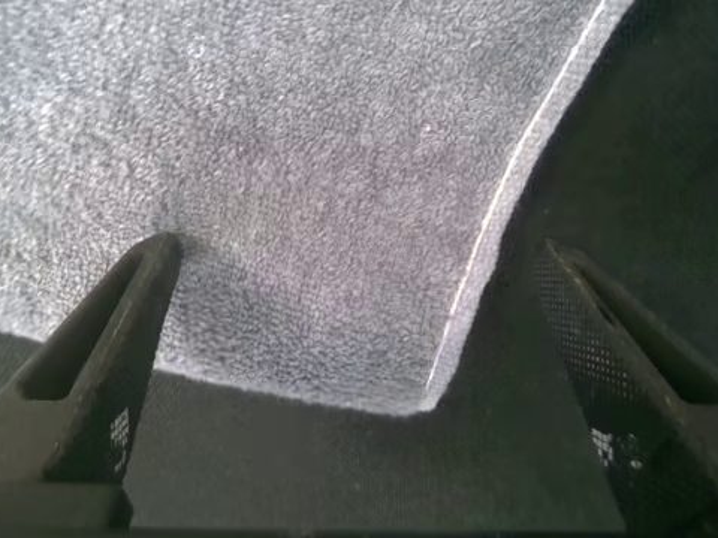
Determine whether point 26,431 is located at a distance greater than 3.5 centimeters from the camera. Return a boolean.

true

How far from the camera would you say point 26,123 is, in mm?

122 millimeters

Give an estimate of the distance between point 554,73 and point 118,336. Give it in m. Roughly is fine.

0.12 meters

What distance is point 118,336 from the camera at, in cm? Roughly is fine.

9 centimeters

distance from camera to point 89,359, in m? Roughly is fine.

0.08 meters

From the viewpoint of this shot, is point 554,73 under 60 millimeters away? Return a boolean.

false

